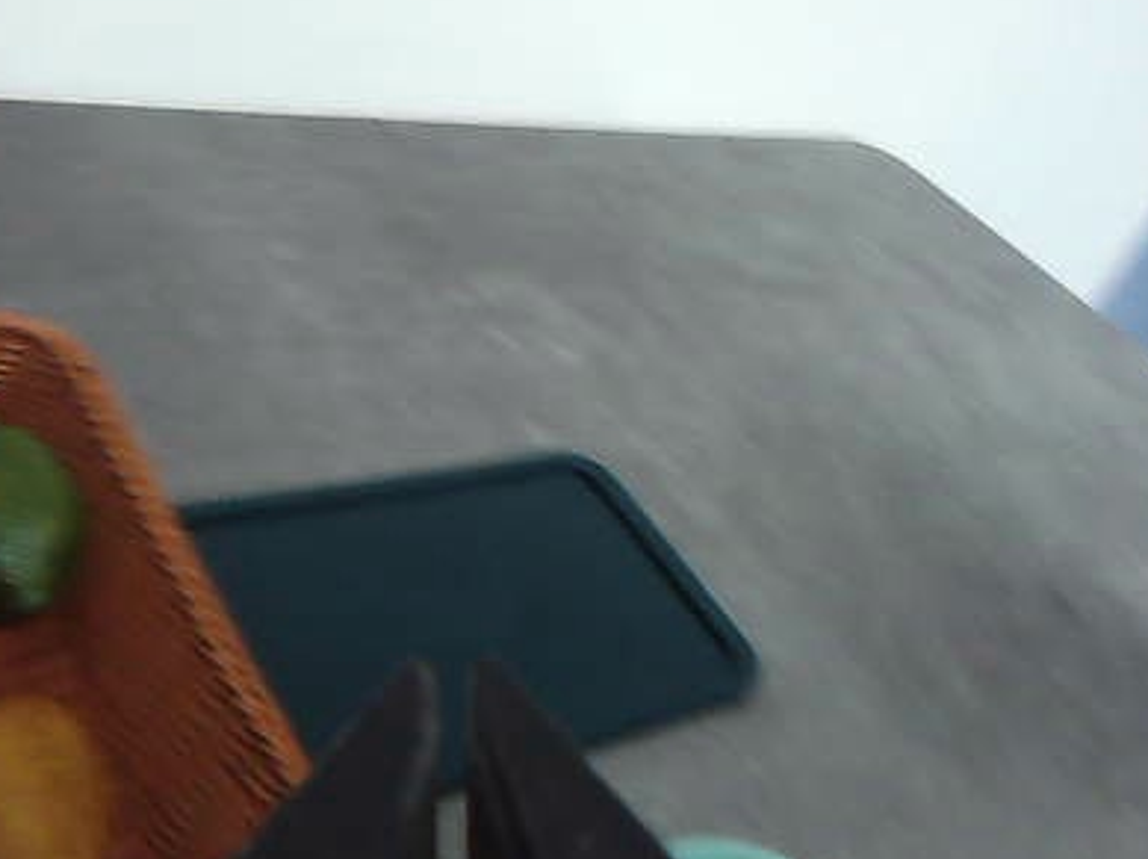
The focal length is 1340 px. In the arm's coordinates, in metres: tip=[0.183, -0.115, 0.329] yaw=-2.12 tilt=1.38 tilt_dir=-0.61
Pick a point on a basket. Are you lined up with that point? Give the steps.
Basket: at (166, 642)
Where the gripper would land if lowered vertically: below the picture
Gap right in the picture ≈ -0.031 m
Gap up in the picture ≈ 0.252 m
Picture right, in the arm's axes = (cos(yaw), sin(yaw)) = (cos(-2.12), sin(-2.12)) = (-0.522, -0.853)
Picture up, in the arm's axes = (-sin(yaw), cos(yaw)) = (0.853, -0.522)
Move = gap right × picture right + gap up × picture up = -0.031 × (-0.522, -0.853) + 0.252 × (0.853, -0.522) = (0.231, -0.105) m
New position = tip + move = (0.183, -0.115) + (0.231, -0.105) = (0.414, -0.220) m
Length of the move = √(0.231² + (-0.105)²) = 0.254 m
Lined up (within 0.02 m)? 0.254 ≥ 0.02, so no
